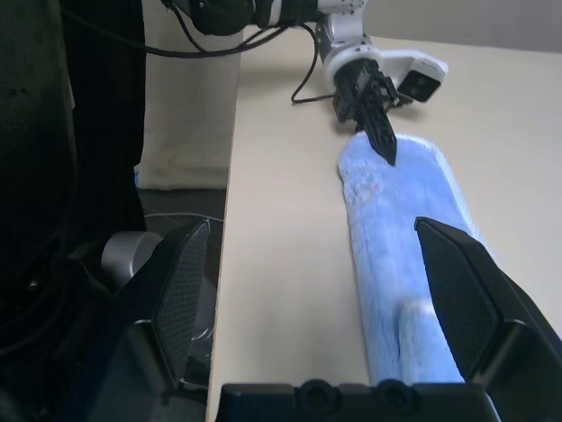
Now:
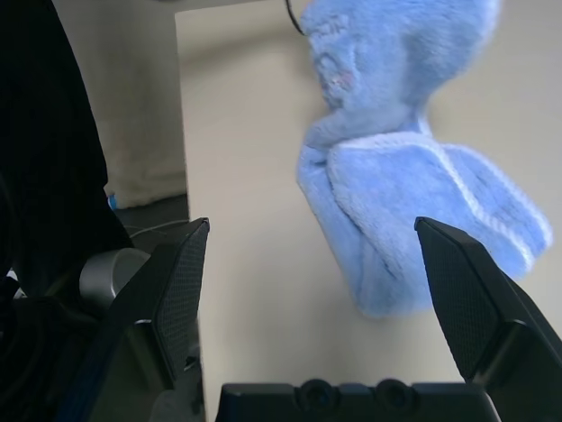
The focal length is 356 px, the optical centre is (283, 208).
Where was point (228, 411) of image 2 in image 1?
on the gripper
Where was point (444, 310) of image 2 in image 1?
on the gripper
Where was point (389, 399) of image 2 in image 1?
on the gripper
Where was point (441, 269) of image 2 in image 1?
on the gripper
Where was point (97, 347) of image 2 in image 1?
on the gripper
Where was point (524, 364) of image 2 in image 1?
on the gripper
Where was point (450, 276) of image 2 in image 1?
on the gripper
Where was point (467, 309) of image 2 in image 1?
on the gripper
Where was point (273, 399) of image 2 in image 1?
on the gripper
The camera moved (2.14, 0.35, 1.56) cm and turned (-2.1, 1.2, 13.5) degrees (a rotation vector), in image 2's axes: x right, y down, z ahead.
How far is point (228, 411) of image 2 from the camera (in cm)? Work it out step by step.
Same point in image 1: it moves with the camera, so can't triangulate
Estimated depth ≈ 6.0 cm
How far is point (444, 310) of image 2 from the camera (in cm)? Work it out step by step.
Same point in image 1: it moves with the camera, so can't triangulate
Estimated depth ≈ 10.4 cm
